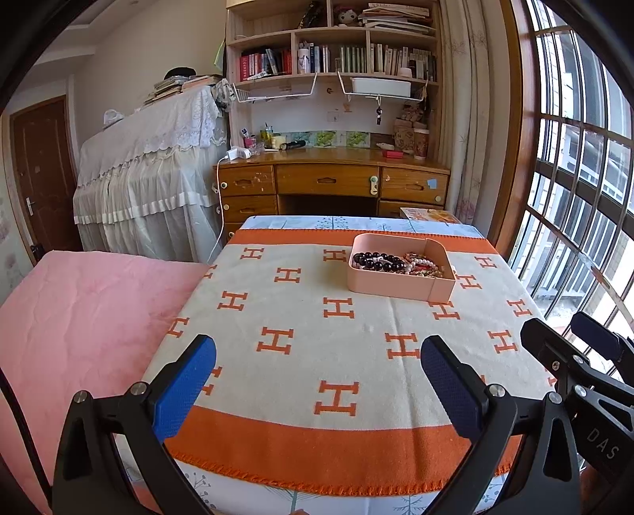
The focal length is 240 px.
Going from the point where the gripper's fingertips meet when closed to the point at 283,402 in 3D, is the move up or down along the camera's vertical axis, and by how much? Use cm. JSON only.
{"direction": "down", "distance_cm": 11.8}

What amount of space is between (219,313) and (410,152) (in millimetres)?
1338

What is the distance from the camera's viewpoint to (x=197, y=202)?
1181 mm

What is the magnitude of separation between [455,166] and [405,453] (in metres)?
1.133

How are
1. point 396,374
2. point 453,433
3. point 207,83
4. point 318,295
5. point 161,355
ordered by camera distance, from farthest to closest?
1. point 207,83
2. point 318,295
3. point 161,355
4. point 396,374
5. point 453,433

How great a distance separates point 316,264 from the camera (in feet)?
1.545

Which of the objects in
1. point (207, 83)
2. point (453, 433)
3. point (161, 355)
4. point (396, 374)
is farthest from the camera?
point (207, 83)

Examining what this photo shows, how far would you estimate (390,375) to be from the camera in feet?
0.883

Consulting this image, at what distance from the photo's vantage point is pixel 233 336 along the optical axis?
12.91 inches

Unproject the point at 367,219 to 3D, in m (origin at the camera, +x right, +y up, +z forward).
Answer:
(0.140, 0.133, 0.639)

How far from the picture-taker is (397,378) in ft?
0.866

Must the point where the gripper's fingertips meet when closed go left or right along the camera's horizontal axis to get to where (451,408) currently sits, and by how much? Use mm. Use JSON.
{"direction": "right", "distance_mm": 53}

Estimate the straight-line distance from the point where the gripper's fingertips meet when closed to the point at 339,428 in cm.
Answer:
16.4

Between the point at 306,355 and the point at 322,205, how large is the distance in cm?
108.3

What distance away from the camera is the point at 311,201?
1.281 m

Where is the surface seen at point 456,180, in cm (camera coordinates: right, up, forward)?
(66.3, 41.2, 95.4)

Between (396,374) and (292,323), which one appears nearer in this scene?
(396,374)

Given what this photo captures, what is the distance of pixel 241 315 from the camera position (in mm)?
363

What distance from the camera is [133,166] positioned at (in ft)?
3.639

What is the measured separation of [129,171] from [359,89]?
1.432 metres

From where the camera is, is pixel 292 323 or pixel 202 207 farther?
pixel 202 207

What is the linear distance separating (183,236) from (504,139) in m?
1.676

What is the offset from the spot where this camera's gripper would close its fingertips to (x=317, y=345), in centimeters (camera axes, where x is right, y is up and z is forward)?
(0.2, -6.8, 18.5)

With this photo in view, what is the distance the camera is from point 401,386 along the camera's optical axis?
254 mm

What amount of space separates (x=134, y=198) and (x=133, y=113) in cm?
70.6

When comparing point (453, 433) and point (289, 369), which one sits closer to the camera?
point (453, 433)

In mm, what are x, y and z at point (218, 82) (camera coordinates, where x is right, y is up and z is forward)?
(-558, 1068, 1011)
